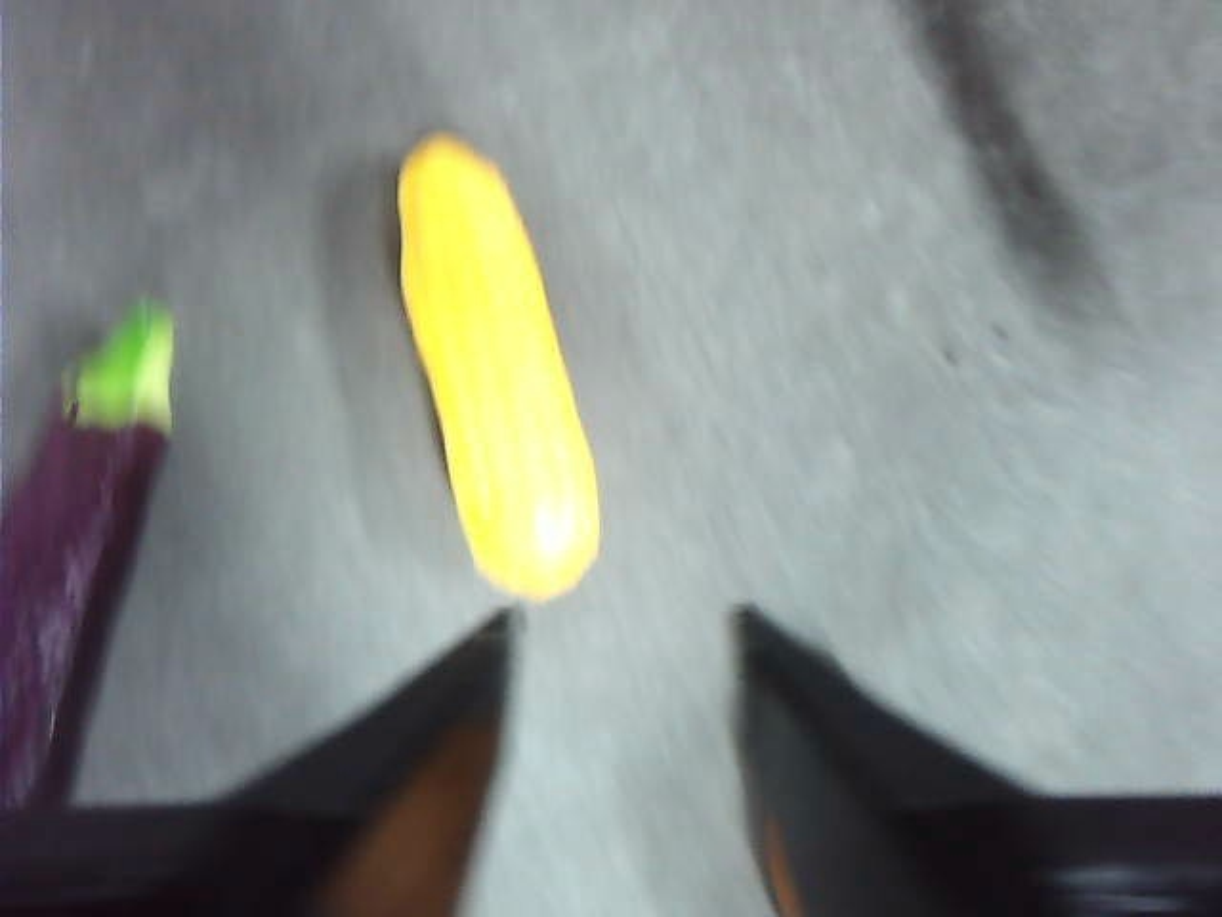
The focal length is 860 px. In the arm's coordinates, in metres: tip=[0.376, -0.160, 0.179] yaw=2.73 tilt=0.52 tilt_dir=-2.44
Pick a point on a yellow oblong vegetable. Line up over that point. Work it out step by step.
Yellow oblong vegetable: pixel (520, 459)
Where the gripper would land: (515, 593)
Gap right in the image ≈ 0.000 m
Gap up in the image ≈ 0.040 m
Image right, in the arm's axes = (cos(yaw), sin(yaw)) = (cos(2.73), sin(2.73)) = (-0.916, 0.400)
Image up, in the arm's axes = (-sin(yaw), cos(yaw)) = (-0.400, -0.916)
Move = gap right · image right + gap up · image up = 0.000 · (-0.916, 0.400) + 0.040 · (-0.400, -0.916) = (-0.016, -0.037) m
Goal = tip + move = (0.376, -0.160) + (-0.016, -0.037) = (0.360, -0.197) m
Length of the move = √((-0.016)² + (-0.037)²) = 0.040 m
Lined up to begin with (within 0.02 m)? 0.040 ≥ 0.02, so no
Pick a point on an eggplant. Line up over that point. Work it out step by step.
Eggplant: pixel (73, 516)
Where the gripper would land: (515, 593)
Gap right in the image ≈ -0.120 m
Gap up in the image ≈ 0.023 m
Image right, in the arm's axes = (cos(yaw), sin(yaw)) = (cos(2.73), sin(2.73)) = (-0.916, 0.400)
Image up, in the arm's axes = (-sin(yaw), cos(yaw)) = (-0.400, -0.916)
Move = gap right · image right + gap up · image up = -0.120 · (-0.916, 0.400) + 0.023 · (-0.400, -0.916) = (0.101, -0.069) m
Goal = tip + move = (0.376, -0.160) + (0.101, -0.069) = (0.477, -0.229) m
Length of the move = √(0.101² + (-0.069)²) = 0.122 m
Lined up to begin with (within 0.02 m)? 0.122 ≥ 0.02, so no
